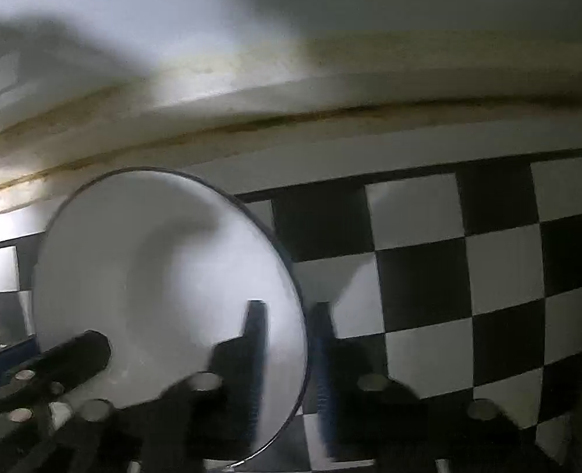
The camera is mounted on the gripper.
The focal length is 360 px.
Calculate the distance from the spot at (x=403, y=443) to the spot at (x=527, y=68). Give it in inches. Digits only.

5.8

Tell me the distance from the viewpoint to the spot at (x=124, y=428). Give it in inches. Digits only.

2.5

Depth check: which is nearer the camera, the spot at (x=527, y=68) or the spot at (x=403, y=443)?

spot at (x=403, y=443)

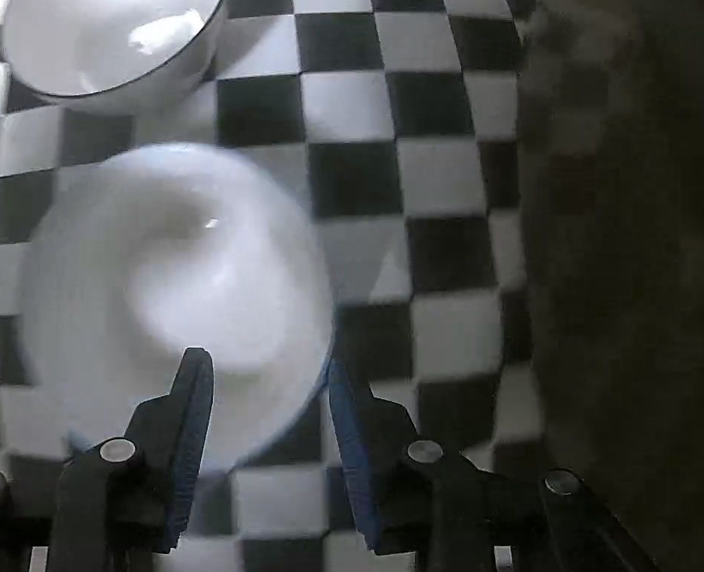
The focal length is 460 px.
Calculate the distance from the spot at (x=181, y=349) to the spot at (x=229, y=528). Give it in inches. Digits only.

3.6

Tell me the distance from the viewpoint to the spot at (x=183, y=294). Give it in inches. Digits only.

7.7

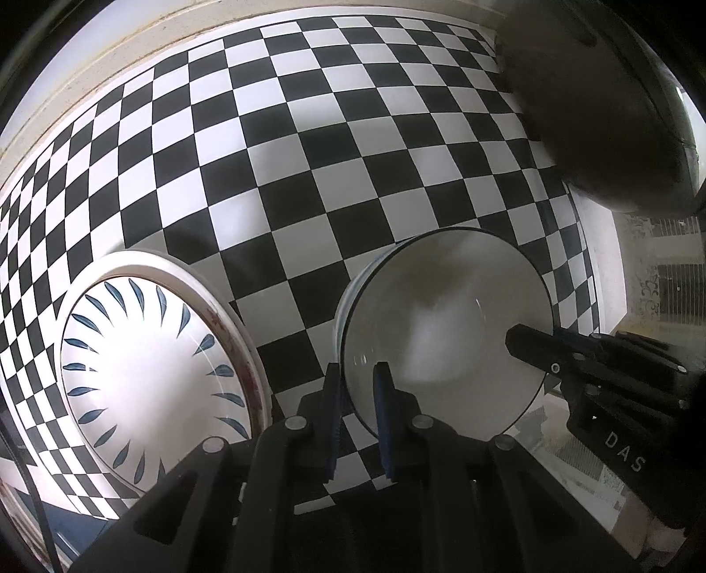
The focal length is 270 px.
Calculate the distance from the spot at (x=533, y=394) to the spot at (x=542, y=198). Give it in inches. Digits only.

9.0

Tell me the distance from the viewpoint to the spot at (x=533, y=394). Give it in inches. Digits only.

5.8

